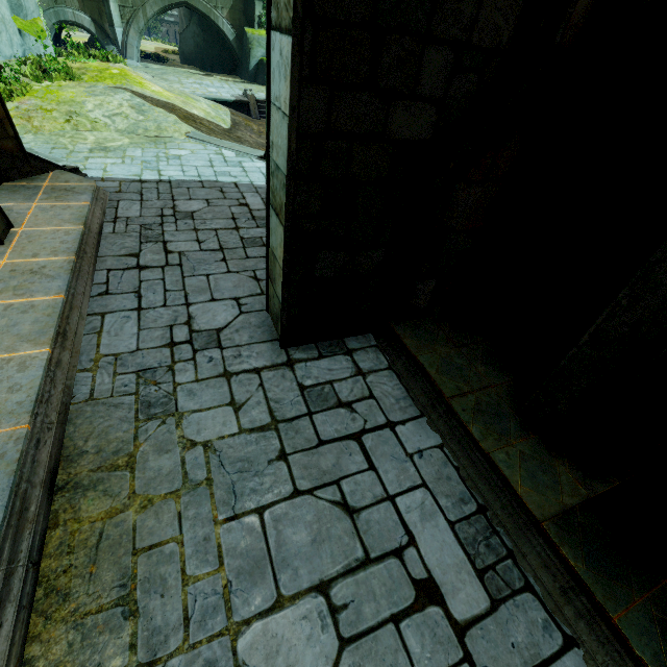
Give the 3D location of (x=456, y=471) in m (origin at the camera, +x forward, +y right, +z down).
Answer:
(3.99, 1.48, 1.65)

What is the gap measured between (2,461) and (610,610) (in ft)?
18.5

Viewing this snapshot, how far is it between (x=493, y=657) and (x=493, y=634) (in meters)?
0.16

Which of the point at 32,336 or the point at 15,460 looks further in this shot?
the point at 32,336

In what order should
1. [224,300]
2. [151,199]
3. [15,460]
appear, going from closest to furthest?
[15,460], [224,300], [151,199]

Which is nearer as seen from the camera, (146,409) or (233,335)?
(146,409)

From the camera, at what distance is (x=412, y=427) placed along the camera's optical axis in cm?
436

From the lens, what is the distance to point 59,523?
3.06m

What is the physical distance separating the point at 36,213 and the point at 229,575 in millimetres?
7478

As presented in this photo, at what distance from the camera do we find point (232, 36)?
24.8 metres

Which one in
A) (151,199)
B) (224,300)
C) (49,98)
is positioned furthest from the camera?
(49,98)

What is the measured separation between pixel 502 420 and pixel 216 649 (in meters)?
3.75

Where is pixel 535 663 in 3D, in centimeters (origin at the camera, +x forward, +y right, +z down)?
(279, 169, 276)

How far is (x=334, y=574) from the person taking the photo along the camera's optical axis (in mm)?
3061

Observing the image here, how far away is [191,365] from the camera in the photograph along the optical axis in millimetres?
4621

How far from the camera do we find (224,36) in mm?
24703

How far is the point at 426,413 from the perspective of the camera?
453 cm

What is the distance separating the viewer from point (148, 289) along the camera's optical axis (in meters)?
5.70

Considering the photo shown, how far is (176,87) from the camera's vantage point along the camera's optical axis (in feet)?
65.1

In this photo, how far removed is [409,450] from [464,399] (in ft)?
3.42

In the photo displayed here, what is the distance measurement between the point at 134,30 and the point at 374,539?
32978mm

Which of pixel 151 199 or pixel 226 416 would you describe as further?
pixel 151 199

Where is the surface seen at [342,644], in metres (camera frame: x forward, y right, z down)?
(2.72, 0.07, 2.53)
